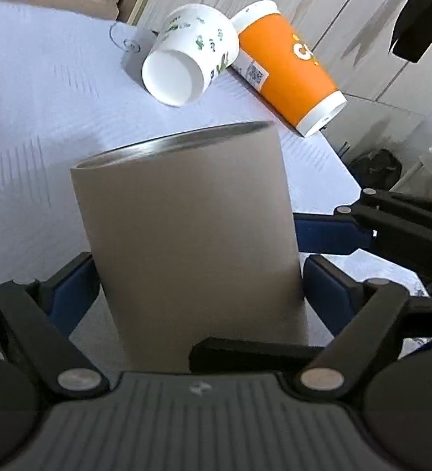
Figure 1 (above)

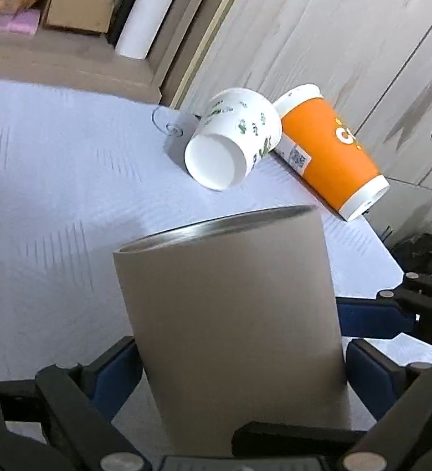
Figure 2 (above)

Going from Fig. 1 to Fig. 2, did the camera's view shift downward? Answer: no
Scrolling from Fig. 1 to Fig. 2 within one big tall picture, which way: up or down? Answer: up
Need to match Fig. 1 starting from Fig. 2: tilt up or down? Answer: down
